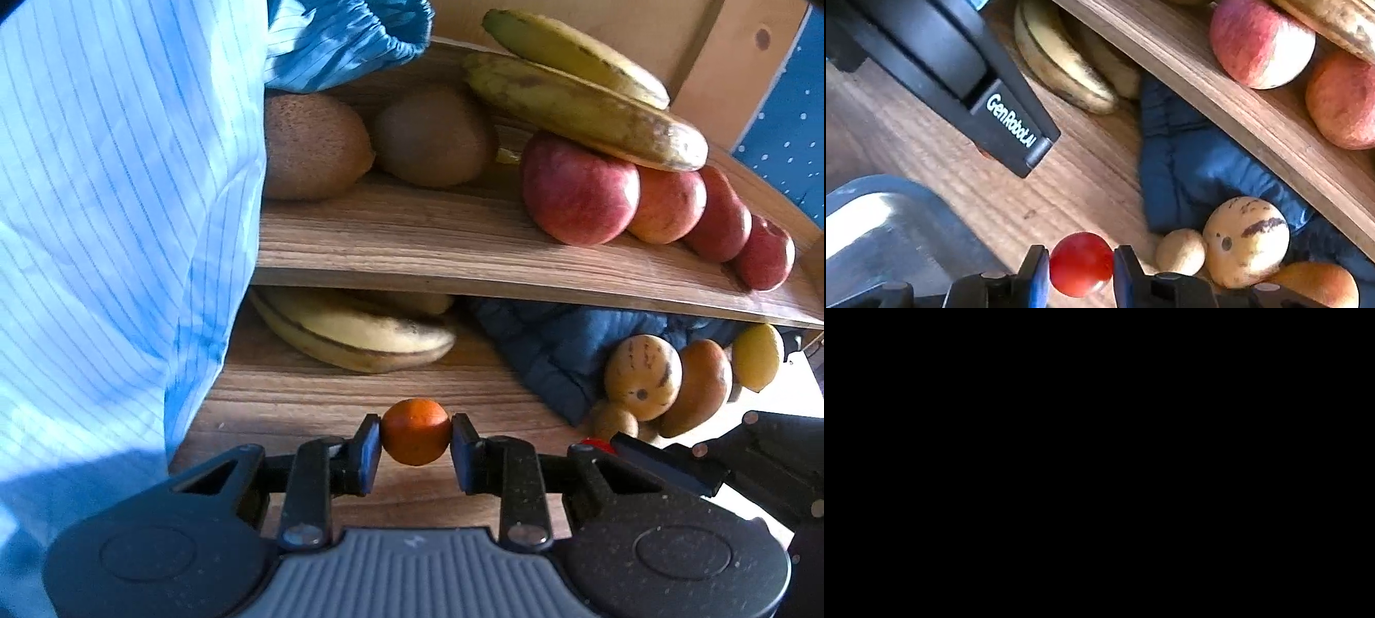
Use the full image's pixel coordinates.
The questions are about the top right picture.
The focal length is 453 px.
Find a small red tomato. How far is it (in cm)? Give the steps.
Position in the image: (1082, 264)
Edges: (1080, 297), (1083, 231)
Size in pixels = sqrt((1083 - 1080)^2 + (297 - 231)^2) = 66 px
Actual size: about 2.1 cm
Distance from the camera = focal length * actual size / size in pixels = 453 * 2.1 / 66 = 14.4 cm
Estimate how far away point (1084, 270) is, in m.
0.133
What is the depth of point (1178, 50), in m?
0.264
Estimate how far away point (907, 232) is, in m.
0.208
